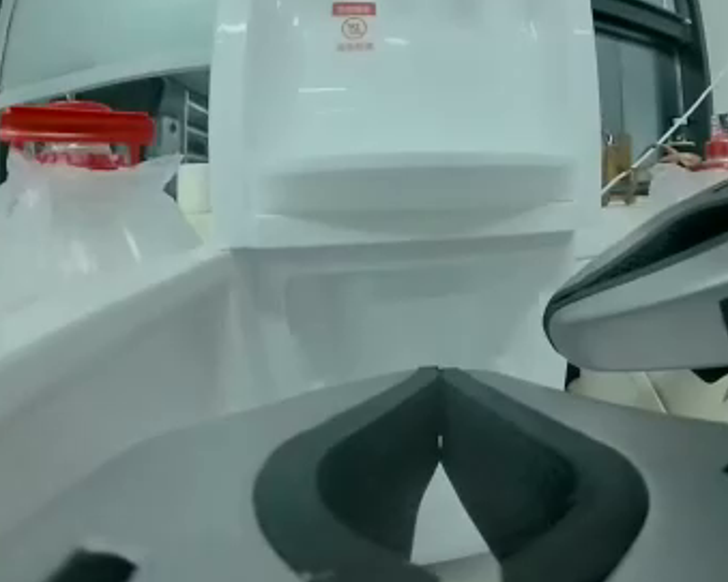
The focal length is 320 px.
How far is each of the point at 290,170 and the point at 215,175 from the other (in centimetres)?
5.4

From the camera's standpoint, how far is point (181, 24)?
25.75 inches

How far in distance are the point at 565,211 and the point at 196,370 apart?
280mm

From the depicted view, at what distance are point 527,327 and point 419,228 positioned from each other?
165 millimetres

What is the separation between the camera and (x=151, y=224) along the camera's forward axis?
0.22 metres

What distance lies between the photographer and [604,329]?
0.283 ft

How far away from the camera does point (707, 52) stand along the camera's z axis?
22.10 inches

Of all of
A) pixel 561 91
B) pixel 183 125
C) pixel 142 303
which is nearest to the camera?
pixel 142 303

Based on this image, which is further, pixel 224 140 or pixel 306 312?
pixel 306 312

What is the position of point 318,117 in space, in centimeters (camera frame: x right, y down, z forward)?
(-3.7, -12.2, 21.2)

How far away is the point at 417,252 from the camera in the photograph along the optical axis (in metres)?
0.26

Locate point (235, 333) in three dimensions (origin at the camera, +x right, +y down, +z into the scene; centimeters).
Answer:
(-9.4, 3.3, 24.2)

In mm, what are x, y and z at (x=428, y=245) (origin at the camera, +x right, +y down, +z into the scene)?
(50, -35, 252)

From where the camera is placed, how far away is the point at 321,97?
0.682 feet

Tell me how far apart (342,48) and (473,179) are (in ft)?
0.46

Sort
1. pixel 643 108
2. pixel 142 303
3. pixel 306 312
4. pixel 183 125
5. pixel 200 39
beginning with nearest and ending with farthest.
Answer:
pixel 142 303
pixel 306 312
pixel 200 39
pixel 183 125
pixel 643 108

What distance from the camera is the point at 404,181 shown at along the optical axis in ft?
0.63

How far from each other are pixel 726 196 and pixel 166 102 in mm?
1109

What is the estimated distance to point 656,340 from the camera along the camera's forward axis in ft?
0.24

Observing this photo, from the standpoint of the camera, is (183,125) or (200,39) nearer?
(200,39)

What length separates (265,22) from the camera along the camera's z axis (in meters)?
0.18

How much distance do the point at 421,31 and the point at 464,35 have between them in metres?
0.04

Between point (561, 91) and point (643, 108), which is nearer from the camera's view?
point (561, 91)
